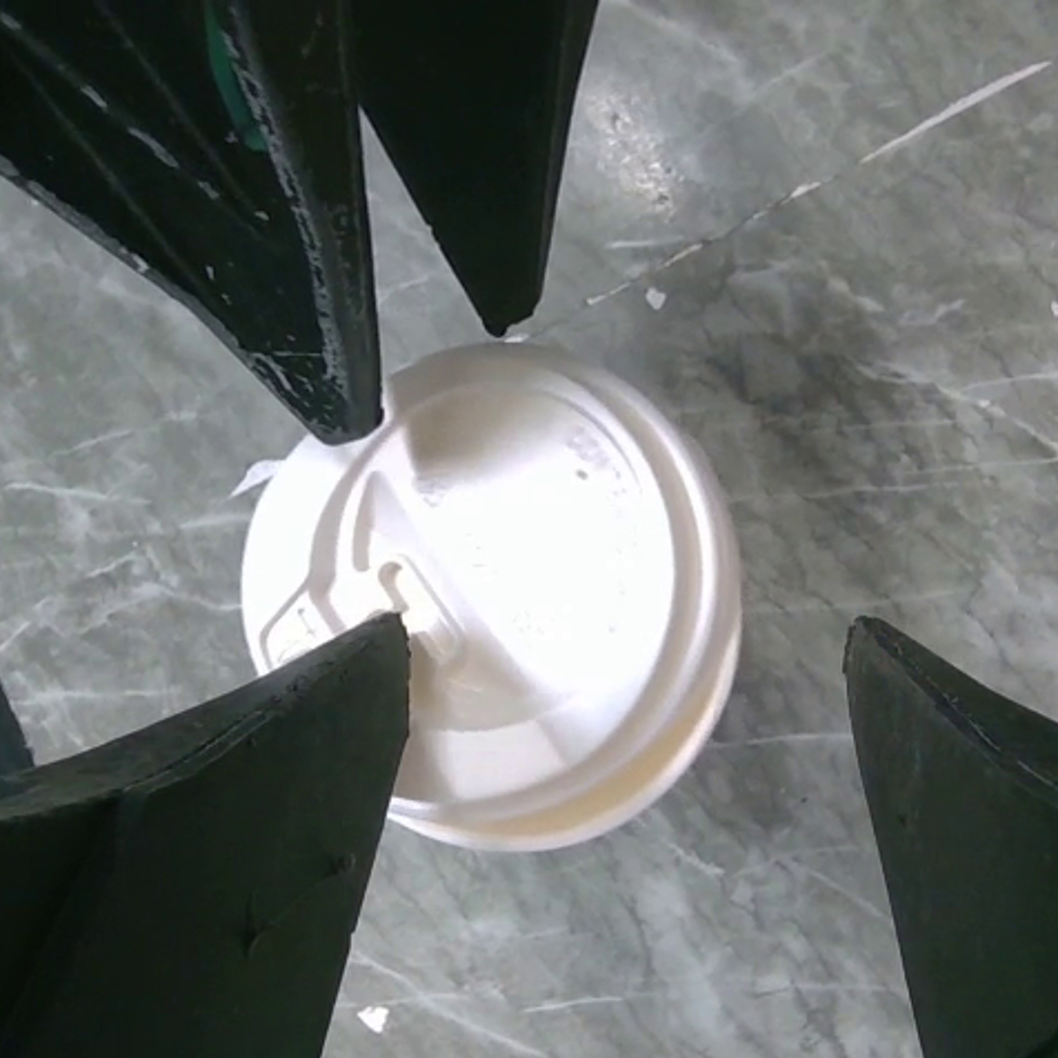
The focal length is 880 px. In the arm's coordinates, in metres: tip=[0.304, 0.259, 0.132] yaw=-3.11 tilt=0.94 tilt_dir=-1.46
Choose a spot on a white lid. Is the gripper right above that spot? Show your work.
White lid: pixel (541, 527)
Going straight down, the gripper lands at: (627, 636)
Offset right in the picture ≈ -0.014 m
Offset up in the picture ≈ 0.018 m
Picture right, in the arm's axes = (cos(yaw), sin(yaw)) = (cos(-3.11), sin(-3.11)) = (-1.000, -0.032)
Picture up, in the arm's axes = (-sin(yaw), cos(yaw)) = (0.032, -1.000)
Move = offset right × picture right + offset up × picture up = -0.014 × (-1.000, -0.032) + 0.018 × (0.032, -1.000) = (0.015, -0.018) m
Target = tip + move = (0.304, 0.259) + (0.015, -0.018) = (0.319, 0.241) m
Length of the move = √(0.015² + (-0.018)²) = 0.023 m
Lined up (within 0.02 m)? 0.023 ≥ 0.02, so no
